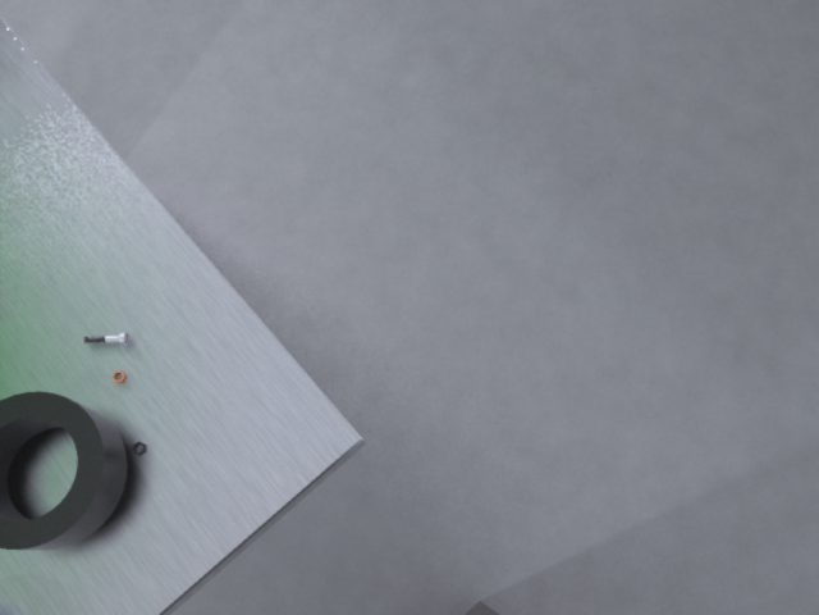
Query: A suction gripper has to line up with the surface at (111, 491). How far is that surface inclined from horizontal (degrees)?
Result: 90°.
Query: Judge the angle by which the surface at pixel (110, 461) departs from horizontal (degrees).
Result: 90°.
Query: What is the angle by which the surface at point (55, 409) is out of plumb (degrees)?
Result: 90°.
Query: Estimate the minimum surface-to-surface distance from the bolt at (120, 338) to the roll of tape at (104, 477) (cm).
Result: 5.1 centimetres.
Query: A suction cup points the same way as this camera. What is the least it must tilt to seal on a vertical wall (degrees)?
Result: 72°.
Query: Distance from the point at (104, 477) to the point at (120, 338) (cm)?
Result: 12.1 centimetres.
